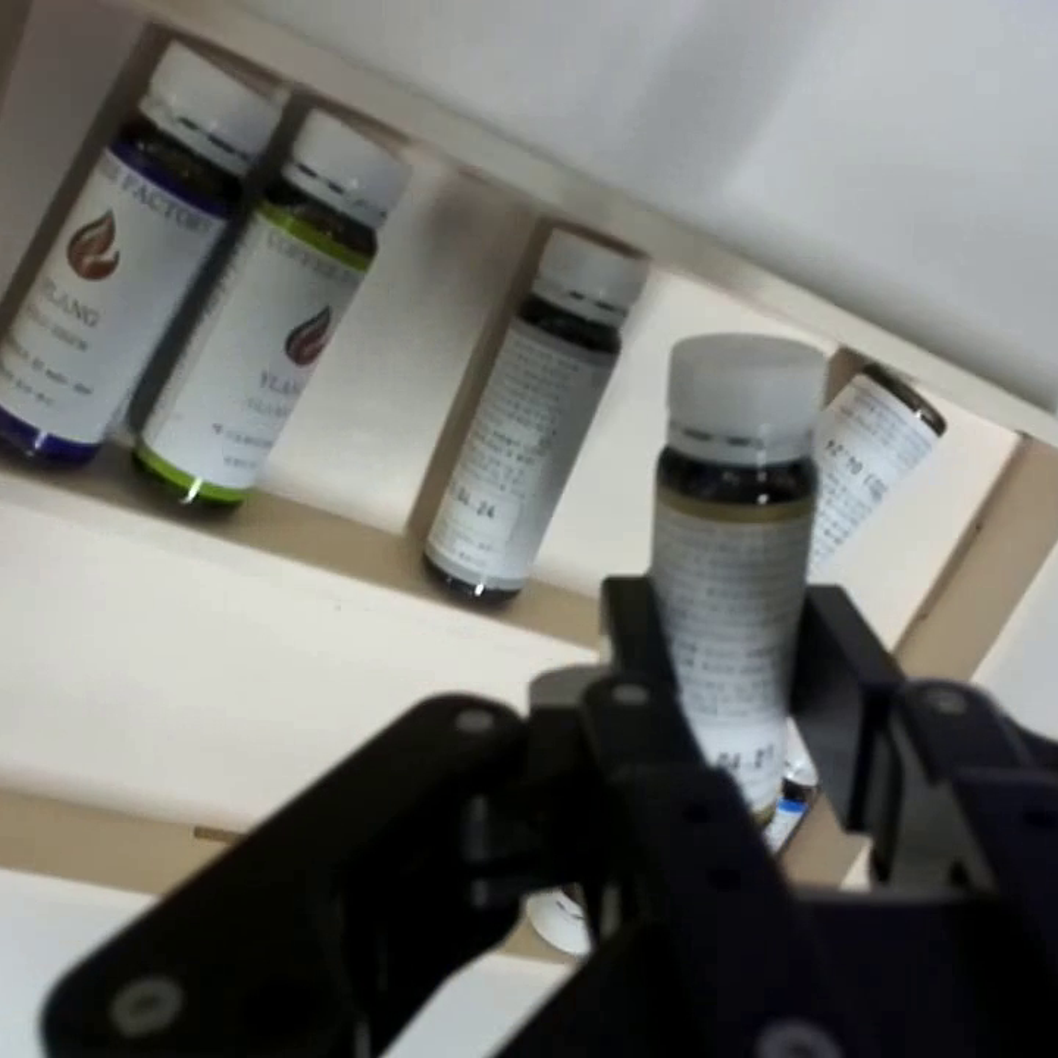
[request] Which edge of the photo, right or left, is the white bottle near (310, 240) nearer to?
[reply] left
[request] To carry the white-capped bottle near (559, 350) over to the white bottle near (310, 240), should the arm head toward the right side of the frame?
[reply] no
